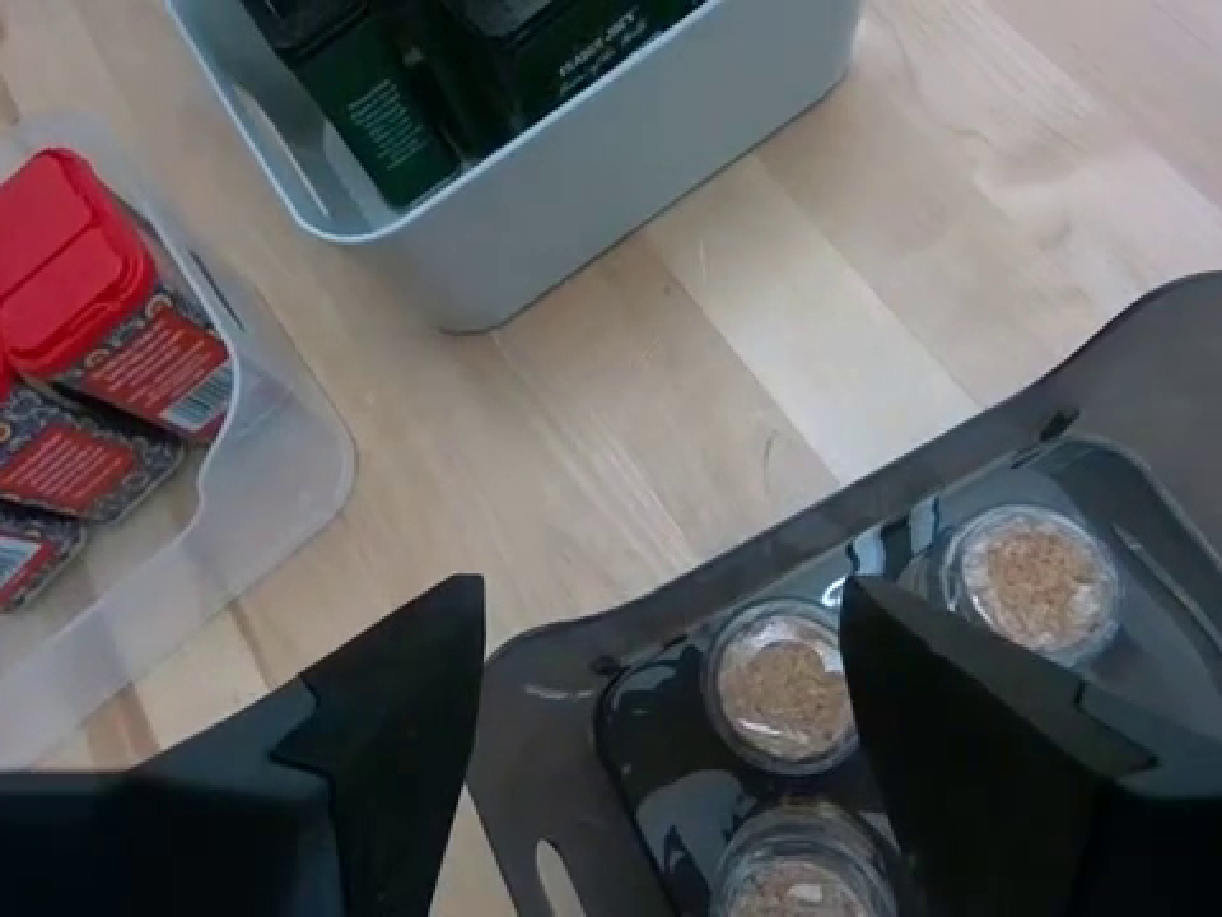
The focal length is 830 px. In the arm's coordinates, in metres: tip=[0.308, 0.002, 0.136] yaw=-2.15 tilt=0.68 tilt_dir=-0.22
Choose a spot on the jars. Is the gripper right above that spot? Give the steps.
Jars: at (777, 683)
Going straight down, the gripper lands at: (744, 647)
Offset right in the picture: about 0.007 m
Offset up in the picture: about -0.009 m
Picture right, in the arm's axes = (cos(yaw), sin(yaw)) = (cos(-2.15), sin(-2.15)) = (-0.547, -0.837)
Picture up, in the arm's axes = (-sin(yaw), cos(yaw)) = (0.837, -0.547)
Move = offset right * picture right + offset up * picture up = 0.007 * (-0.547, -0.837) + (-0.009) * (0.837, -0.547) = (-0.011, -0.001) m
Goal = tip + move = (0.308, 0.002) + (-0.011, -0.001) = (0.297, 0.001) m
Distance to move = sqrt((-0.011)^2 + (-0.001)^2) = 0.011 m
Lined up (within 0.02 m)? 0.011 < 0.02, so yes
